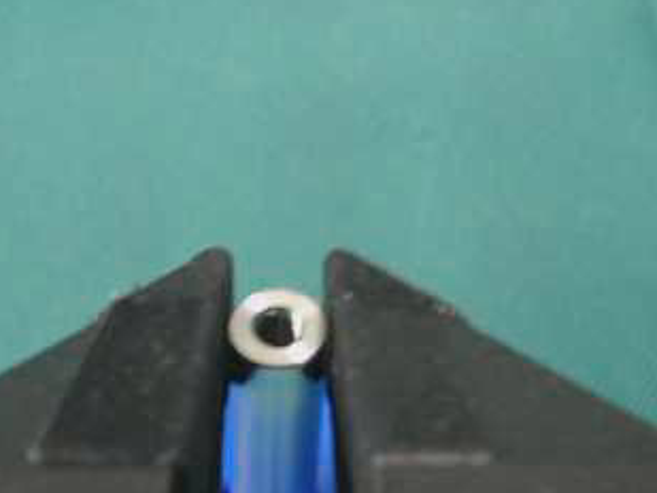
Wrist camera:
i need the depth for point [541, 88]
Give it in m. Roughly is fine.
That's 0.29 m.
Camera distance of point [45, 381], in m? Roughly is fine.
Maybe 0.11 m.
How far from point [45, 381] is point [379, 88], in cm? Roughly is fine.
About 18 cm, straight-line.
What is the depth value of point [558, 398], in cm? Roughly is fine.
I'd say 11 cm.
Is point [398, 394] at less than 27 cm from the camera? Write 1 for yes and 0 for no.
1
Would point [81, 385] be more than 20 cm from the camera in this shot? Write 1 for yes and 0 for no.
0
